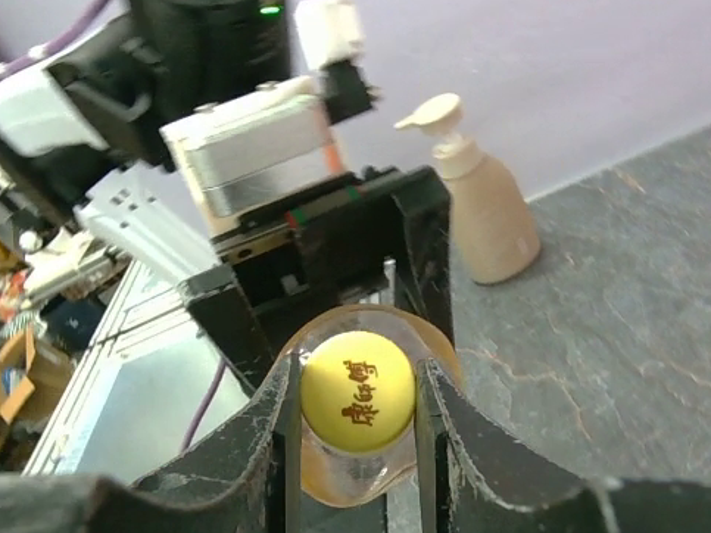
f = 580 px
the small round yellow plastic cap at (359, 389) depth from viewpoint: 138 mm
the small round yellow plastic cap at (359, 389) / the point at (470, 237) distance: 486 mm
the point at (470, 237) depth (from camera): 605 mm
camera distance difference the point at (62, 301) vs the point at (118, 526): 2953 mm
